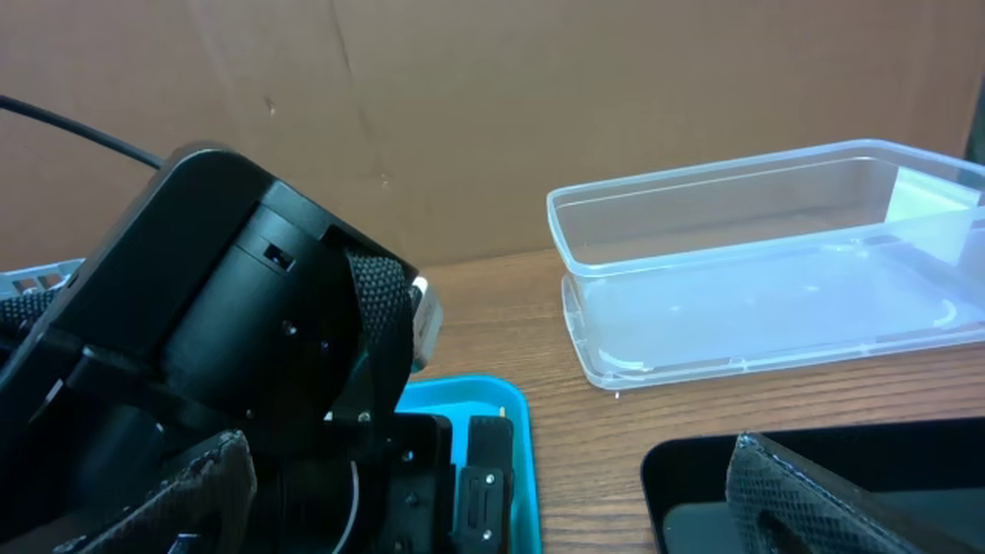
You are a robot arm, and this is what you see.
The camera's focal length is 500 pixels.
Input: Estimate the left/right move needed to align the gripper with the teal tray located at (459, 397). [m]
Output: Best guess: 0.024 meters to the left.
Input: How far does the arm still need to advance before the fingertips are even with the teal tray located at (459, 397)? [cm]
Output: The teal tray located at (459, 397) is 24.2 centimeters ahead.
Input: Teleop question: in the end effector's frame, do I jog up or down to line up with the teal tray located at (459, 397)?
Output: To aim directly at the teal tray located at (459, 397), the end effector must shift, in its own frame, down.
